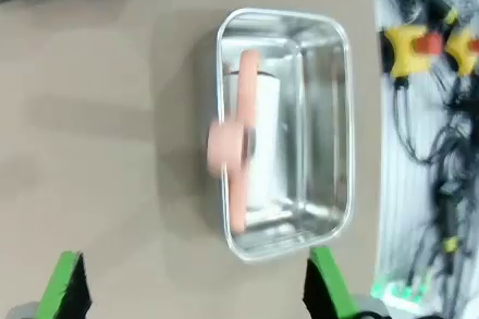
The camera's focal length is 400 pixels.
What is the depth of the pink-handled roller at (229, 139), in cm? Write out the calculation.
Real span ≈ 2.6 cm
Endpoints: (208, 138), (247, 141)
Apparent span = √((247 − 208)² + (141 − 138)²) = 39 px
Depth = focal length × real span / apparent span = 400 × 2.6 / 39 = 26.7 cm
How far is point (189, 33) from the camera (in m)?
0.307
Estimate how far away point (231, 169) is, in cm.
26.5
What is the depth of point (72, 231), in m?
0.284
